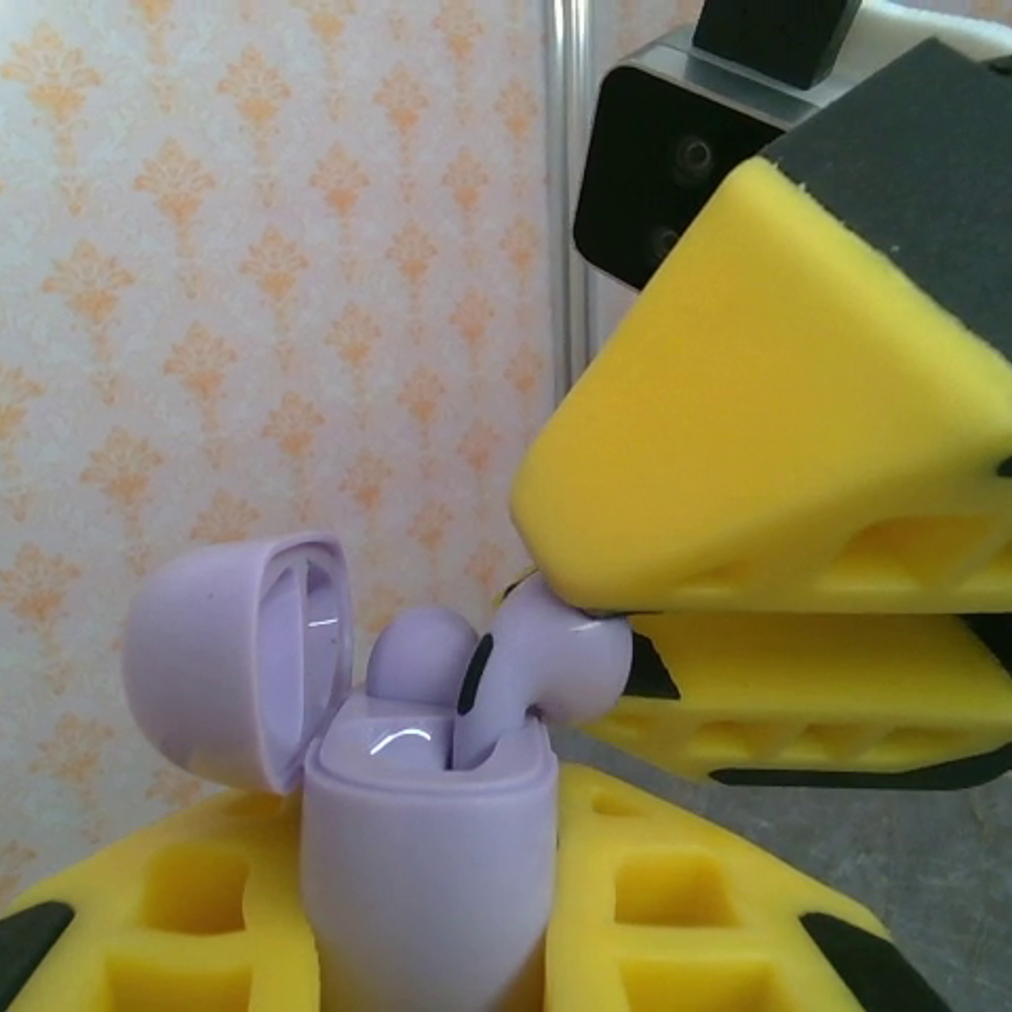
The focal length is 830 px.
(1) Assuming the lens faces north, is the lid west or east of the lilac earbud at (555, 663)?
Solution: west
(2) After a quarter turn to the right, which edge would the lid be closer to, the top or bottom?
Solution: top
